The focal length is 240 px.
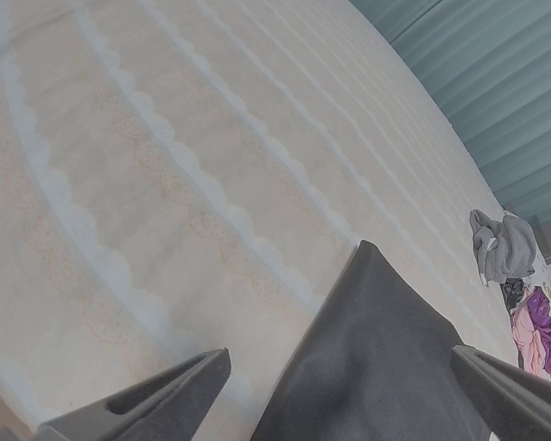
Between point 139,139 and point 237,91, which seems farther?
point 237,91

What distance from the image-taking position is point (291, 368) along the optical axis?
0.425 ft

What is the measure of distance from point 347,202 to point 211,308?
16.0cm

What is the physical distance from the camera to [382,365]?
0.479 ft

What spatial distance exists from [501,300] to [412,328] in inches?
18.81

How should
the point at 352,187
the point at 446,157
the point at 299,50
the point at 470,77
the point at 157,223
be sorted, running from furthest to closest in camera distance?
the point at 470,77 → the point at 446,157 → the point at 299,50 → the point at 352,187 → the point at 157,223

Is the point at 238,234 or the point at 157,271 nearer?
the point at 157,271

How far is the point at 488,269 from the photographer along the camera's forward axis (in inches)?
13.57

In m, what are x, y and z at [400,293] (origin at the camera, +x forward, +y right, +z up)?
(0.192, 0.110, -0.066)

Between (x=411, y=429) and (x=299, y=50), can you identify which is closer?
(x=411, y=429)

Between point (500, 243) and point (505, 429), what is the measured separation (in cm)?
50.6

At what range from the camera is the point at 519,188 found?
104.6 cm

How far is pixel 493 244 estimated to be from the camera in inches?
14.61

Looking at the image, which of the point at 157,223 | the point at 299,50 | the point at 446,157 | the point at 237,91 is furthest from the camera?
the point at 446,157

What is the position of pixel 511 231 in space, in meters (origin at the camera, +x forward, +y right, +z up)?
(0.361, 0.502, -0.016)

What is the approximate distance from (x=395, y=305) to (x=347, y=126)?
0.228 metres

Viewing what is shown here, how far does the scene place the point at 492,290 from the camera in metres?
0.374

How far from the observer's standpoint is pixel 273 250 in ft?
0.554

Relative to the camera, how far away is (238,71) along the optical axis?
23.3cm

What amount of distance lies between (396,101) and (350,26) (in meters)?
0.368

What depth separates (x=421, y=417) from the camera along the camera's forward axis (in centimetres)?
13.5

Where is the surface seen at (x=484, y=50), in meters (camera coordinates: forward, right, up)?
(0.850, 1.073, 1.003)

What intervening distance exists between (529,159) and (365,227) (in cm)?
163.4
